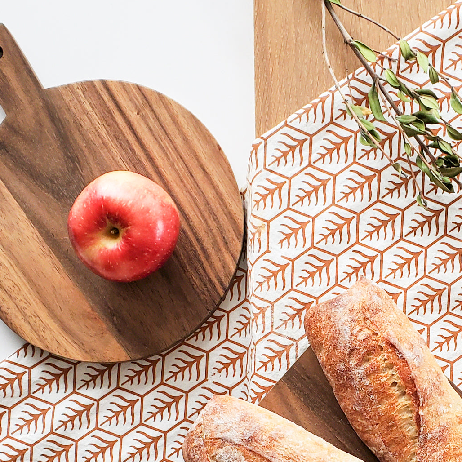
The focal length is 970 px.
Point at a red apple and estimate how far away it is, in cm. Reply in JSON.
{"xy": [123, 226], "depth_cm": 67.0}
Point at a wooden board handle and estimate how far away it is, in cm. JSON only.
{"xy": [5, 69], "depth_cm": 71.5}
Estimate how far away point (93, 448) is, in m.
0.723
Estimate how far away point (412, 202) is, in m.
0.675
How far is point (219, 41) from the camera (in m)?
0.729
